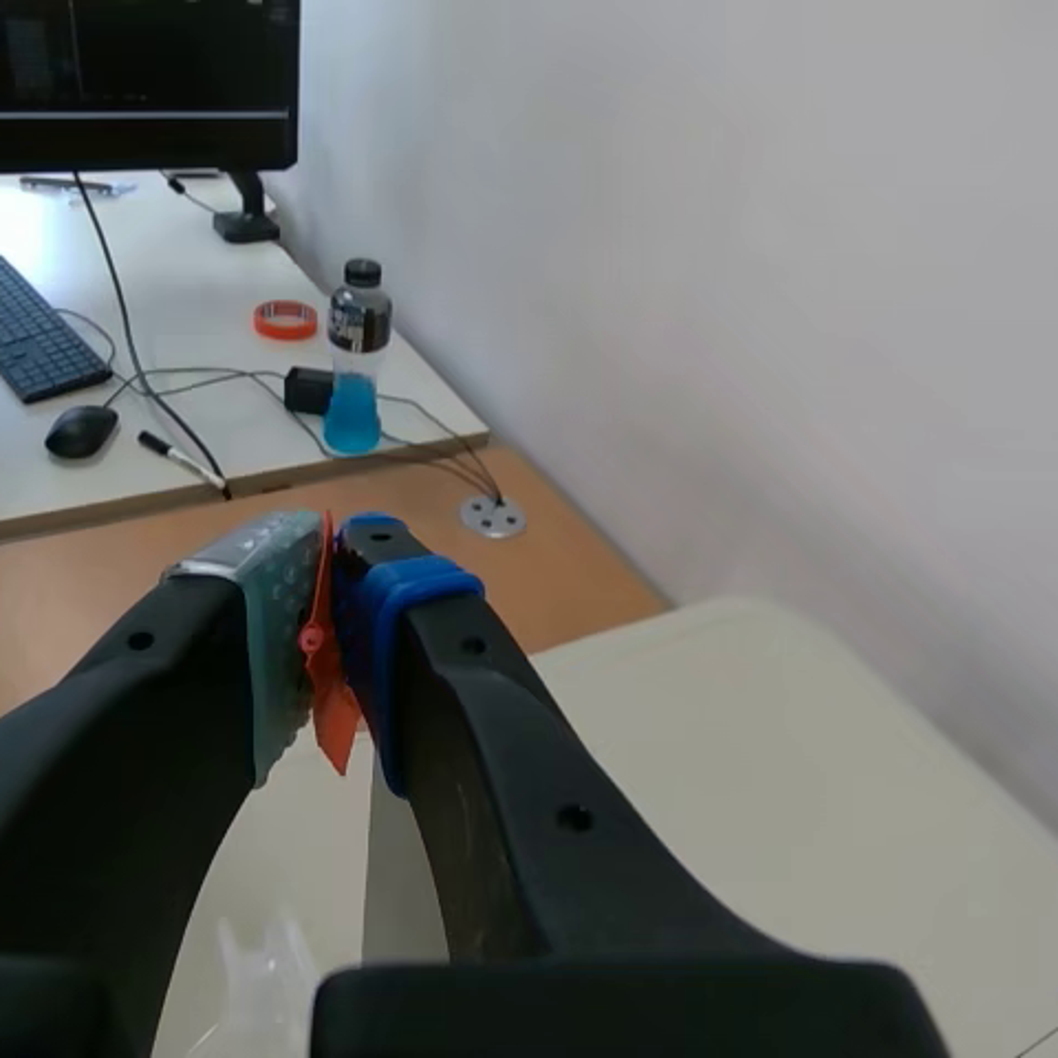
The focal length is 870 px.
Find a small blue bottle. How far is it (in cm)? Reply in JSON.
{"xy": [362, 309], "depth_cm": 91.2}
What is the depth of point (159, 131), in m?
1.191
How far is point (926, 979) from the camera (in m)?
0.380
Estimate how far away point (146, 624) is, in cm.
9.3
